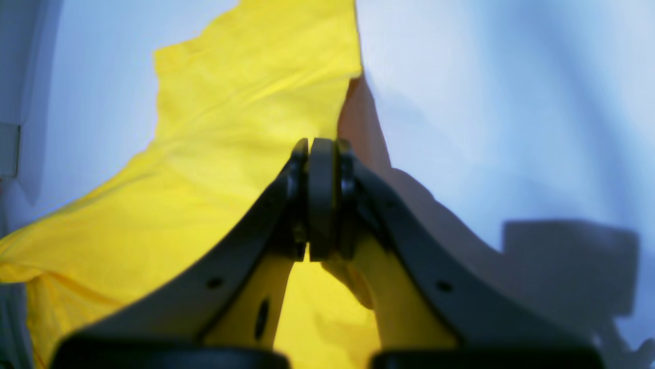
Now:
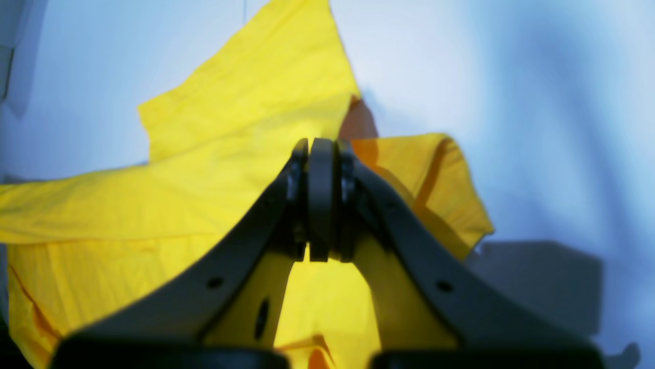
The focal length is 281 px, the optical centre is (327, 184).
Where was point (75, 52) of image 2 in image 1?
[81, 141]
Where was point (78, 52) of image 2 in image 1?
[84, 142]
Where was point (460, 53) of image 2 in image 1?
[491, 182]
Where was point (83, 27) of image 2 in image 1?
[87, 118]
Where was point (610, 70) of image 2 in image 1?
out of view
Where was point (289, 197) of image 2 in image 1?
on the gripper
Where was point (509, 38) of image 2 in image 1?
[551, 169]
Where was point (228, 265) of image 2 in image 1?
on the gripper
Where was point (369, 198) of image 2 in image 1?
on the gripper
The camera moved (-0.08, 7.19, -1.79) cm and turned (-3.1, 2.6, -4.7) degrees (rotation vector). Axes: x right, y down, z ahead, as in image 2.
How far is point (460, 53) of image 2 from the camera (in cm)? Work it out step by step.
Same point in image 1: (491, 182)
Lens distortion: small
Corrected for the turn = (491, 182) rotated by (3.1, -2.6, 4.7) degrees = (475, 180)
Shift in y = 180 - 53 = 127 px
Pixels from centre = 180 - 184 = -4 px
Depth = (focal length * move down - pixels from centre * move ahead) / shift = (281 * 7.19 - (-4) * (-1.79)) / 127 = (2020.39 - 7.16) / 127 = 2013.23 / 127 = 15.9 cm
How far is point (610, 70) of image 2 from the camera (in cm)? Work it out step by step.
Same point in image 1: out of view, so can't triangulate
Estimated depth ≈ 12.8 cm
